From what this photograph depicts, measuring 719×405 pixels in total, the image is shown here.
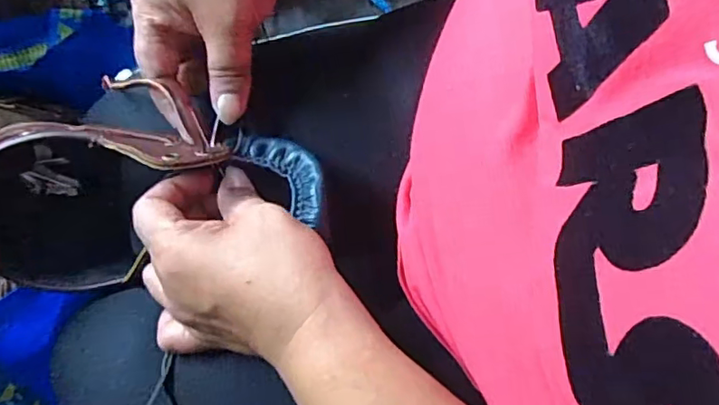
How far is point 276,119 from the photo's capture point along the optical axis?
34.5 centimetres

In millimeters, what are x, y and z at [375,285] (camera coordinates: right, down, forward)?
(9, 47, 311)

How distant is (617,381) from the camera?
0.493 ft

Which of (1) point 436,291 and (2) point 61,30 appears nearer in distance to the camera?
(1) point 436,291

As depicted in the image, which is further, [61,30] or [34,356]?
[61,30]

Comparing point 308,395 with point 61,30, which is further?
point 61,30

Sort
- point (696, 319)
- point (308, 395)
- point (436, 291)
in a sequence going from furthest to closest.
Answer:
point (436, 291)
point (308, 395)
point (696, 319)

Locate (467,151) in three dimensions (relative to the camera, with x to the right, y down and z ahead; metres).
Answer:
(0.047, -0.022, 0.238)

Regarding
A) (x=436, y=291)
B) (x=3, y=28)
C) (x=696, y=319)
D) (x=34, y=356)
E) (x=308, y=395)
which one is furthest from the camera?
(x=3, y=28)

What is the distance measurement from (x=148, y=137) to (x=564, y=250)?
23.3cm

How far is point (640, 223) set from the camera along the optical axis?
5.92 inches

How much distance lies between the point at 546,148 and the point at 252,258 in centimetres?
13.8

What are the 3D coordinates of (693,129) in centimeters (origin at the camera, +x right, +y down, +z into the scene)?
(9.0, -2.0, 14.6)

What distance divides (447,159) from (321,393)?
11.7 centimetres

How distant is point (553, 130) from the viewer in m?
0.193

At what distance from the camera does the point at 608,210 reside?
0.162m

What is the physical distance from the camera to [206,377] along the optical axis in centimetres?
30.5

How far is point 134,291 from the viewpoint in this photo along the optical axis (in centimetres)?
34.5

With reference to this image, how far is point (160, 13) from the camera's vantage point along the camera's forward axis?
11.57 inches

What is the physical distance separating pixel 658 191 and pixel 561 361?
60mm

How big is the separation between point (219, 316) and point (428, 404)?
0.105 m

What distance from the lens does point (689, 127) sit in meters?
0.147

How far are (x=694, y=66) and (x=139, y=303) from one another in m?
0.312
